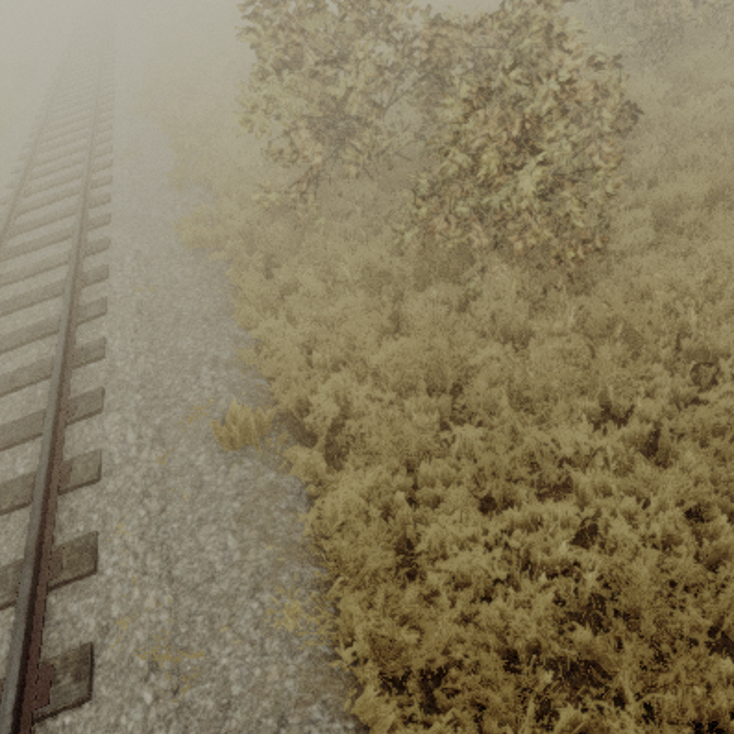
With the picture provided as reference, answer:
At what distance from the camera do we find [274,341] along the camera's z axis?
6726 millimetres

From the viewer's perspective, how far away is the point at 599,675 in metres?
4.05

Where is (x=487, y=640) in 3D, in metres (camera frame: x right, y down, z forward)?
(0.83, 1.91, 4.15)

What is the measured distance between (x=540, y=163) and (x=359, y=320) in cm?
250

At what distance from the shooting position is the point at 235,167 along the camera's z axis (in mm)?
11023

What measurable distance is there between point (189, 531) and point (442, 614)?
2244mm

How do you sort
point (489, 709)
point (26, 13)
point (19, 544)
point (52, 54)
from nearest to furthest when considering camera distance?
point (489, 709)
point (19, 544)
point (52, 54)
point (26, 13)

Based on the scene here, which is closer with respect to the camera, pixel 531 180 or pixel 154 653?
pixel 154 653

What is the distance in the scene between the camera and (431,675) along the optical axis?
4275 mm

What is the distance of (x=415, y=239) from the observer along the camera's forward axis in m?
7.66

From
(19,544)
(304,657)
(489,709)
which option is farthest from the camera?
(19,544)

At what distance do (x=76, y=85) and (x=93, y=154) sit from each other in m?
8.90

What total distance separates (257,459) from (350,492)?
3.48 ft

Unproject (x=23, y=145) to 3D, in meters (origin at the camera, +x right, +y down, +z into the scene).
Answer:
(-9.17, -5.89, 15.34)

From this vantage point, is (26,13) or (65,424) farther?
(26,13)

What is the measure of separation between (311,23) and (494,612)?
7775 millimetres

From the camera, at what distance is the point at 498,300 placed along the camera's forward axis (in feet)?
21.7

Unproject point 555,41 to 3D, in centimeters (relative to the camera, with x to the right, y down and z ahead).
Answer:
(243, -424, 795)

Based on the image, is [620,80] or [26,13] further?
[26,13]

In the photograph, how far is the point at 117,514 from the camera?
202 inches

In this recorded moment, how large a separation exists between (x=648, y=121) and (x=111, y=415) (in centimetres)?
885

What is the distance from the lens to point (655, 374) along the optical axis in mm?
5757

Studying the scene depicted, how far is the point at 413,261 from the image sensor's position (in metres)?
7.64
